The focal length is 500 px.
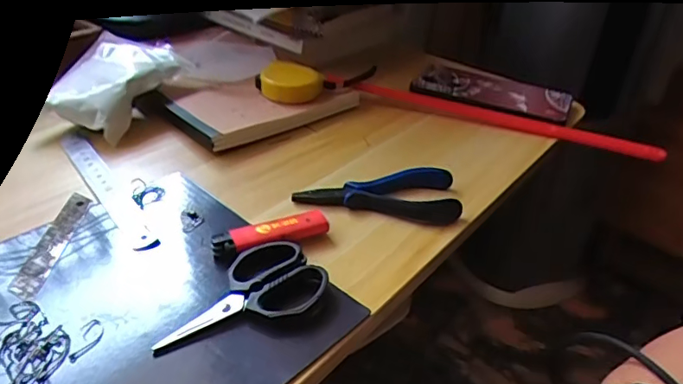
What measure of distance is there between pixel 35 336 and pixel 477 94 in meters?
0.465

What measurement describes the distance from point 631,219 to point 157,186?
1.369 metres

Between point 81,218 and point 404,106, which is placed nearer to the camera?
point 81,218

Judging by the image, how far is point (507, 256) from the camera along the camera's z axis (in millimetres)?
1409

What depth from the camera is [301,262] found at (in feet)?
1.013

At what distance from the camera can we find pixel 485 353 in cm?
134.8

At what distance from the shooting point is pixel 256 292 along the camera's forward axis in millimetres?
289

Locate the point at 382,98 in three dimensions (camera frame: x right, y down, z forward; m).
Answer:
(0.043, -0.097, 0.522)

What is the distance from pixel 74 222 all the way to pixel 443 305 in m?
1.171

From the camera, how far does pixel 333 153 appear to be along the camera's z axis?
459mm

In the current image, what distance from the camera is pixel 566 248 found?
144.8cm

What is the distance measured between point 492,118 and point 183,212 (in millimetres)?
328

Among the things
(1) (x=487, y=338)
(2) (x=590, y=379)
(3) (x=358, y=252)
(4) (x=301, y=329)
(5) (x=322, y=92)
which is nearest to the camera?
(4) (x=301, y=329)

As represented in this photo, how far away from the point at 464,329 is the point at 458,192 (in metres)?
1.080

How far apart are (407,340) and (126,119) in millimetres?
1073

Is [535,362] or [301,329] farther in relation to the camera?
[535,362]

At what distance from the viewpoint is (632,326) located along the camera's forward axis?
145.6 centimetres

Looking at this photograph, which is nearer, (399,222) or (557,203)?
(399,222)

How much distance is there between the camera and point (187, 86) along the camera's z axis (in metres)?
0.501

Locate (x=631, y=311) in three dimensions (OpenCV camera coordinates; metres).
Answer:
(0.849, 0.350, 1.474)

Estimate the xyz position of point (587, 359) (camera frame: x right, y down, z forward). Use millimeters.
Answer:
(640, 435, 1310)

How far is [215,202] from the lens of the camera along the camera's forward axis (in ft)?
1.205

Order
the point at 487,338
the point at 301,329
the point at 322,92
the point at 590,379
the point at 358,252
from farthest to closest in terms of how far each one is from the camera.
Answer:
the point at 487,338 > the point at 590,379 > the point at 322,92 > the point at 358,252 > the point at 301,329
